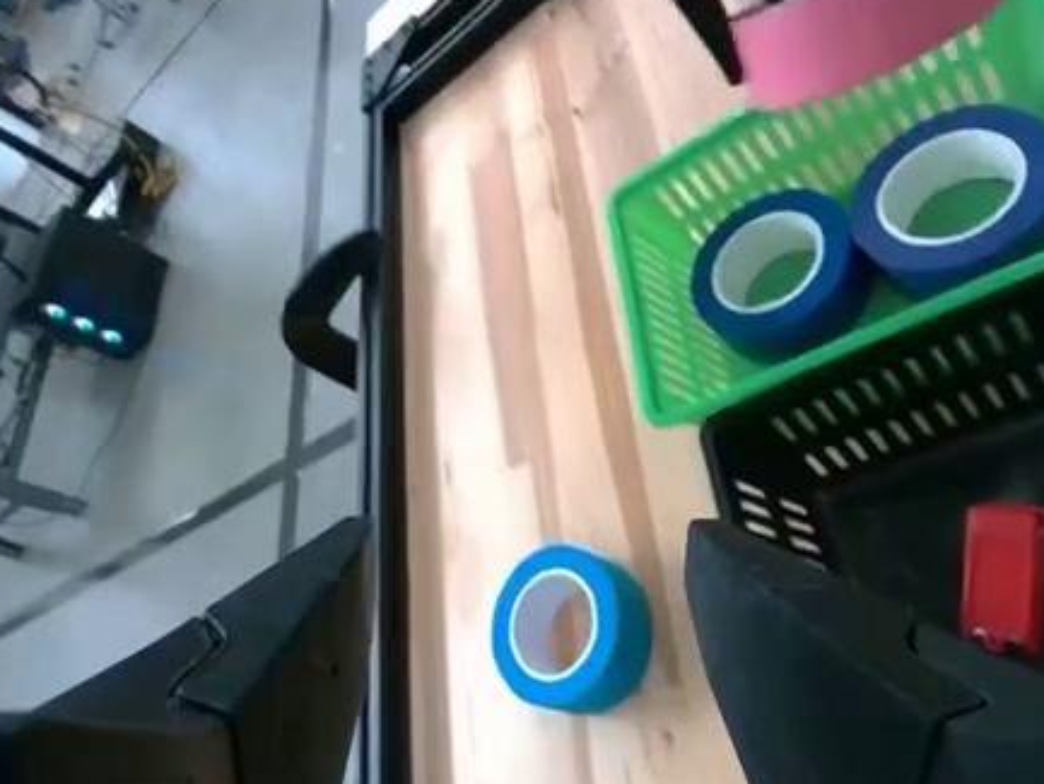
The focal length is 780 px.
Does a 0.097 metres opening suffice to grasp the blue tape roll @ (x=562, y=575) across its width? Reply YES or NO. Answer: YES.
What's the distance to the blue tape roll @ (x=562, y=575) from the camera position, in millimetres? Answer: 305 millimetres.
